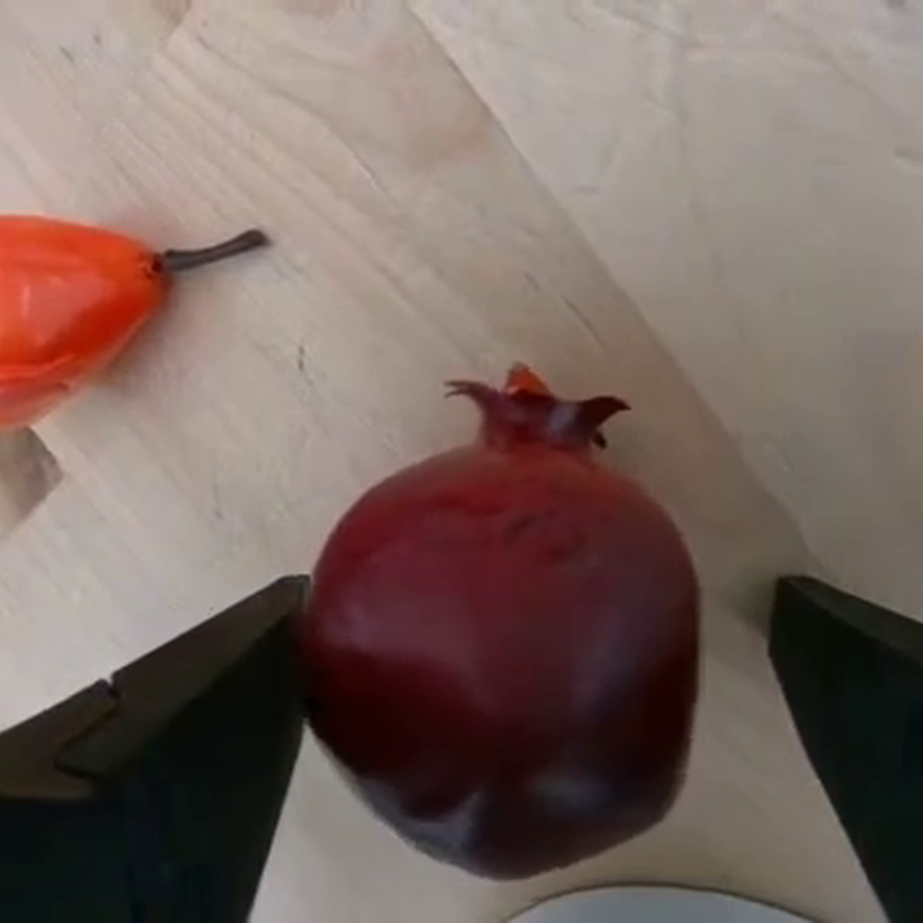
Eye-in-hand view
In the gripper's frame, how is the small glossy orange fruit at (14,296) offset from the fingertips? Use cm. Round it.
Measured from the fingertips in the gripper's frame, the small glossy orange fruit at (14,296) lies 7 centimetres left, 4 centimetres up and 1 centimetre forward.

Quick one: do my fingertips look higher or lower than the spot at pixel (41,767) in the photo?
The fingertips are higher in the photo.

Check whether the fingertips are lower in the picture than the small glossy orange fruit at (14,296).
Yes.

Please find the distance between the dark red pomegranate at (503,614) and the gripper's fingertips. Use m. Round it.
Approximately 0.03 metres.

